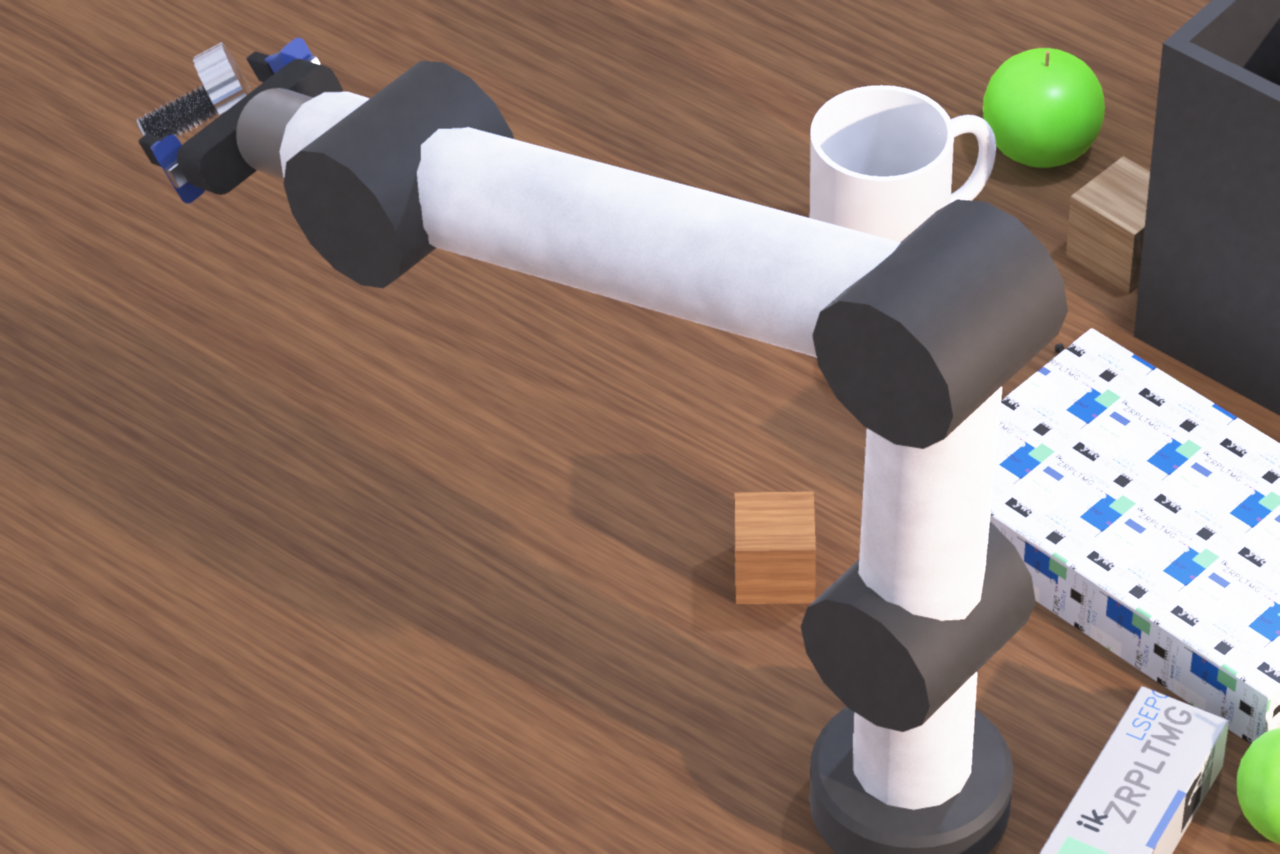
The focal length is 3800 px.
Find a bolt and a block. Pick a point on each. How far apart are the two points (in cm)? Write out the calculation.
Bolt: at (201, 101), depth ≈ 201.9 cm
Block: at (1110, 224), depth ≈ 218.4 cm
Offset in the image plane ≈ 50.7 cm
Depth offset = 218.4 - 201.9 = 16.5 cm
Total distance = √(offset in the image plane² + depth offset²) = √(50.7² + 16.5²) = 53.3 cm
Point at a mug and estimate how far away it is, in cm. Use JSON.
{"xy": [889, 160], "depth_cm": 222.4}
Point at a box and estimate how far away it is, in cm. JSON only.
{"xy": [1148, 525], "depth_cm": 202.1}
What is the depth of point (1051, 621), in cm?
203.4
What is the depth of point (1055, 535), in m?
2.017
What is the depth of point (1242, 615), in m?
1.975
